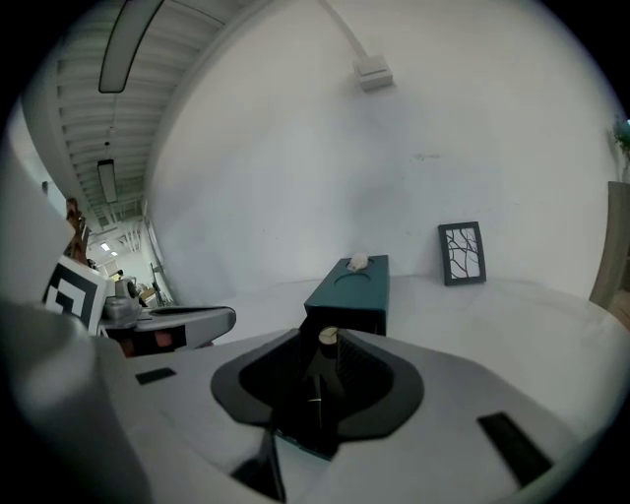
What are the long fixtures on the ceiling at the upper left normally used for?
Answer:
They are normally used to light the room.
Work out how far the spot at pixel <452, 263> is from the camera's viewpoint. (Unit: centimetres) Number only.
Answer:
29.2
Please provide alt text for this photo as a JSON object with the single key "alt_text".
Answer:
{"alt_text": "Fisheye view past a gripper with dark jaws towards a white surface holding a dark teal box and a small dark-framed panel, with a white wall behind."}
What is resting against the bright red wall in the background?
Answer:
The wall is white, not red; a dark-framed panel with a branching pattern stands near it.
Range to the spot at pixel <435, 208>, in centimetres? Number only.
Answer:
30.8
